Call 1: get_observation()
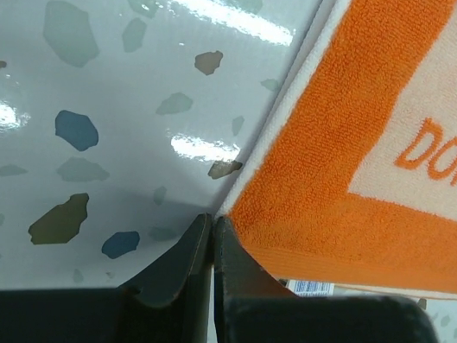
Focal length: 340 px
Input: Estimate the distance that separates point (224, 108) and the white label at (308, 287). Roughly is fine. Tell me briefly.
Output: Around 4 inches.
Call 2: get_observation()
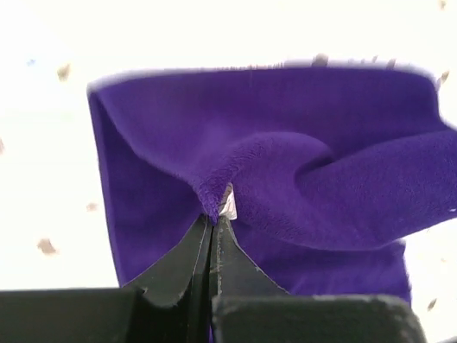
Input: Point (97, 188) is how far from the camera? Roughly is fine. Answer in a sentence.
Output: It's about 10 inches away.
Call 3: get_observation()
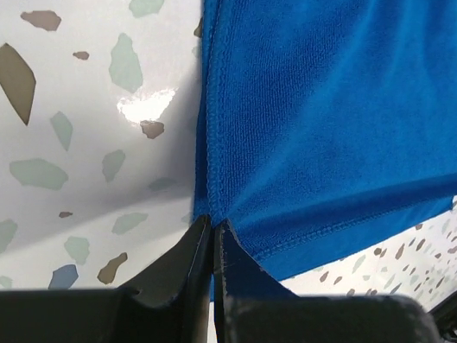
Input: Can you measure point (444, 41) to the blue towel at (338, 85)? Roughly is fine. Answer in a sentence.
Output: I get 4 inches.
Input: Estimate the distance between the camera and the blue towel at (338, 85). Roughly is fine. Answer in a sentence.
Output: It's 7 inches away.
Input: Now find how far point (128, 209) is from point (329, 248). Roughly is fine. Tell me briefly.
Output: Close to 6 inches.
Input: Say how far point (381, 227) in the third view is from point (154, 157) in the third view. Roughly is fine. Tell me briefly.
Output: roughly 8 inches
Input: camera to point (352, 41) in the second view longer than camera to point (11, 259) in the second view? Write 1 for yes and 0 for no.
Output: 1
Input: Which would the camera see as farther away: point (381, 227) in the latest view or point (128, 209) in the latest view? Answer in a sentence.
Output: Point (381, 227) in the latest view lies farther out.
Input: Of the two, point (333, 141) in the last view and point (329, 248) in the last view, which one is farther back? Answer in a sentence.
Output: The more distant is point (329, 248) in the last view.
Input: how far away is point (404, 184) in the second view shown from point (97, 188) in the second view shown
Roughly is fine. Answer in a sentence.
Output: I'd say 9 inches.
